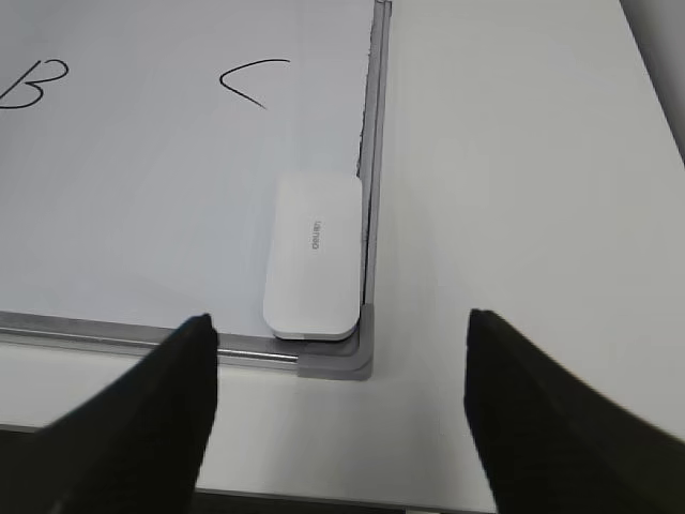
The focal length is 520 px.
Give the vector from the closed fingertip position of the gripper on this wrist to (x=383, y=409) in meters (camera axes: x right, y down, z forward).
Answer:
(0.025, 0.080, 0.203)

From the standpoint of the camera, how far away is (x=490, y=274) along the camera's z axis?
0.383m

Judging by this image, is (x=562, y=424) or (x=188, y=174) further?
(x=188, y=174)

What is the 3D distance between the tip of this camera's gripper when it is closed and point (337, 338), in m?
0.203

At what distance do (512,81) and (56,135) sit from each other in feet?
1.351

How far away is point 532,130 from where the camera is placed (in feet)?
1.554

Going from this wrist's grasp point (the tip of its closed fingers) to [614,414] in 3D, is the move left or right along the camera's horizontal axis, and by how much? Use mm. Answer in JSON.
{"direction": "right", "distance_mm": 41}

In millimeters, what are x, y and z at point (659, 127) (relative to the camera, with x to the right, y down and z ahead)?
(287, -100, 483)

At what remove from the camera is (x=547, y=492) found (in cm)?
7.9

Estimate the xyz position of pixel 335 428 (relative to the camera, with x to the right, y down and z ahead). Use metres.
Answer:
(-0.006, 0.115, 0.316)

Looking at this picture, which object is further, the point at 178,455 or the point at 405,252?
the point at 405,252

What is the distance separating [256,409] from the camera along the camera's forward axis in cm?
32.0

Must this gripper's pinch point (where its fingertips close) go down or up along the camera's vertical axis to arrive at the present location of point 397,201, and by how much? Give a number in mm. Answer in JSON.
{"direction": "up", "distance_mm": 54}

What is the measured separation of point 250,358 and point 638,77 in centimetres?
46.4

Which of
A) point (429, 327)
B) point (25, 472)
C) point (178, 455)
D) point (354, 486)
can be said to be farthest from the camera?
point (429, 327)

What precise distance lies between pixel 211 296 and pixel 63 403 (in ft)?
0.345

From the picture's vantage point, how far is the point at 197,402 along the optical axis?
0.103 meters

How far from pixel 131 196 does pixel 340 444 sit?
0.239 meters

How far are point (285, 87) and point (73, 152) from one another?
0.611 feet

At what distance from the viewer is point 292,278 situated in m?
0.334

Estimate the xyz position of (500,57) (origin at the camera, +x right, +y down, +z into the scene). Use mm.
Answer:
(157, -182, 533)

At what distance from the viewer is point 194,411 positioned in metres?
0.102

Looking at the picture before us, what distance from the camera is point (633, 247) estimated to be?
0.402 metres

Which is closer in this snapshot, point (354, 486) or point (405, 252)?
point (354, 486)

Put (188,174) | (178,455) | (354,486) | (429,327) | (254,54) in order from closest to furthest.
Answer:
1. (178,455)
2. (354,486)
3. (429,327)
4. (188,174)
5. (254,54)

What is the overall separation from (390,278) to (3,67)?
0.404 meters

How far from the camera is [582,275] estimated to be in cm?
38.5
